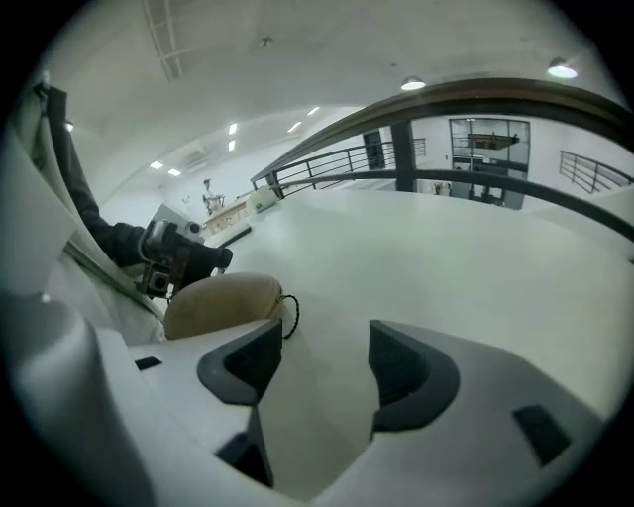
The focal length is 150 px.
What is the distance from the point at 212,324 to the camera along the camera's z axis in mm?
109

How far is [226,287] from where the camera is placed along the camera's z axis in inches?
5.05

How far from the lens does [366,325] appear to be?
11.9cm

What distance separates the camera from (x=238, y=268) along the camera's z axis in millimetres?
273

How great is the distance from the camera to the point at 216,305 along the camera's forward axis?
0.117m

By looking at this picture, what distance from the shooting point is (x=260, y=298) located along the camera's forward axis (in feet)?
0.421

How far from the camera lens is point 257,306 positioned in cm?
12.4

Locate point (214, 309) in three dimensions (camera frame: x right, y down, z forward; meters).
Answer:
(-0.095, 0.054, 0.115)

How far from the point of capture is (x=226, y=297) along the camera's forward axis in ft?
0.402

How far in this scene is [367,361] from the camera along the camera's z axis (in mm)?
93
